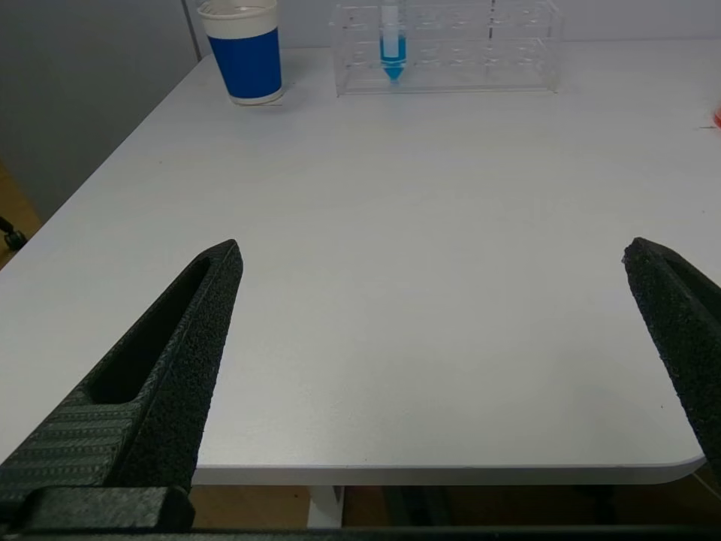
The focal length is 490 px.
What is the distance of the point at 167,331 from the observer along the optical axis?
0.095m

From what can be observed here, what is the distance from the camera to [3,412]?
0.884 ft

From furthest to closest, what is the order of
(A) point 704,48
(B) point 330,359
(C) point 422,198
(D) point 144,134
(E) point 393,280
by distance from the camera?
(A) point 704,48
(D) point 144,134
(C) point 422,198
(E) point 393,280
(B) point 330,359

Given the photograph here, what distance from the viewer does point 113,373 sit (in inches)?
3.31

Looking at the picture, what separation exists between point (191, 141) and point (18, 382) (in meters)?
0.283

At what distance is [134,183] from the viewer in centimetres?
43.6

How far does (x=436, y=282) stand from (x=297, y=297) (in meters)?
0.089

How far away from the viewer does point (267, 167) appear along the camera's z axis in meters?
0.440

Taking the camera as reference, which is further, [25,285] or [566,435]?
[25,285]

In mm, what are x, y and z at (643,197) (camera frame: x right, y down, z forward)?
(219, -56, 358)

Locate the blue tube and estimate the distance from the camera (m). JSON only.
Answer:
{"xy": [391, 46], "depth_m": 0.520}

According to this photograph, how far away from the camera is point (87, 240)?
1.244ft

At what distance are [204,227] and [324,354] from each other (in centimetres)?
16.3

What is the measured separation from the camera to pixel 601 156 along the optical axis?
1.342ft

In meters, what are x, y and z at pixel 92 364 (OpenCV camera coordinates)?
(-0.152, 0.053, 0.286)

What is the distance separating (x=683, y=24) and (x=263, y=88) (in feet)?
1.852

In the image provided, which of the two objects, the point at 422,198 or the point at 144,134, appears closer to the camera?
the point at 422,198

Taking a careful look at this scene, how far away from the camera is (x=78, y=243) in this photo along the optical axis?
377 millimetres
